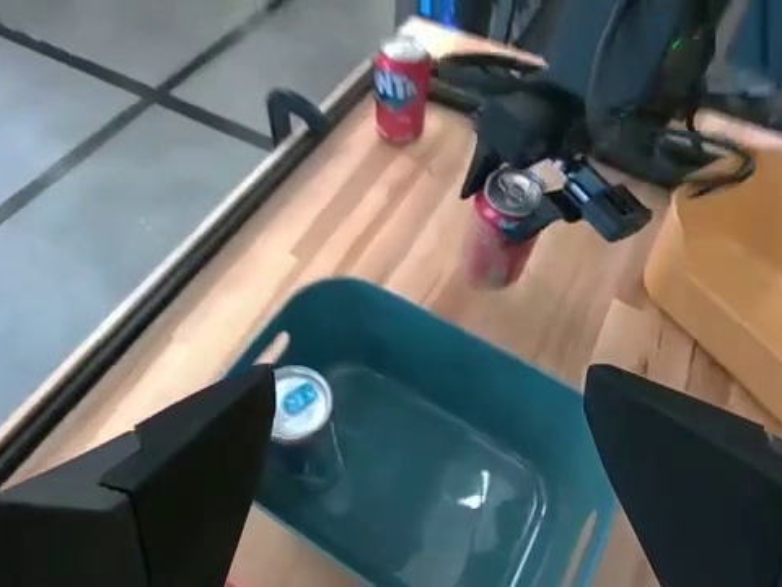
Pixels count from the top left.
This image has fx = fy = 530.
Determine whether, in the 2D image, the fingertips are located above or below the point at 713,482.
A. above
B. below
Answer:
A
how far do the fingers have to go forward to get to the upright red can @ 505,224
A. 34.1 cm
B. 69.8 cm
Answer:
A
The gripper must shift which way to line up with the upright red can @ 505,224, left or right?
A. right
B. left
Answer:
A
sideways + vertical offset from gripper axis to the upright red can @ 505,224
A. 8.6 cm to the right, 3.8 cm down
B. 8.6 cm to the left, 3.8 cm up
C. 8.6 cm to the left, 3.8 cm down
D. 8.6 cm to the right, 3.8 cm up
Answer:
A
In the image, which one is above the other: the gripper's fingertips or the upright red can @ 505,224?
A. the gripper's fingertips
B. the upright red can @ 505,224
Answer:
B
